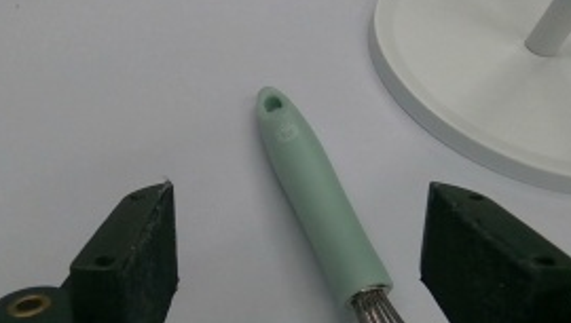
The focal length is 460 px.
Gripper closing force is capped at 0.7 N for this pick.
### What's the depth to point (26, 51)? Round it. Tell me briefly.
26 cm.

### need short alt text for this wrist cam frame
Green-handled utensil between gripper jaws

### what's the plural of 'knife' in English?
The plural of 'knife' is 'knives'.

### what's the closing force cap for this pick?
The closing force is capped at 0.7 N.

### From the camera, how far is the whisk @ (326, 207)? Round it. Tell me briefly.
It's roughly 19 cm from the lens.

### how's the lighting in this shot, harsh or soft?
The lighting is soft and a bit dim, with only faint shadows.

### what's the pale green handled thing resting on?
It's lying on a plain, pale flat surface.

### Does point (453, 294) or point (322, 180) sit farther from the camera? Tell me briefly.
Point (322, 180) is the farther one.

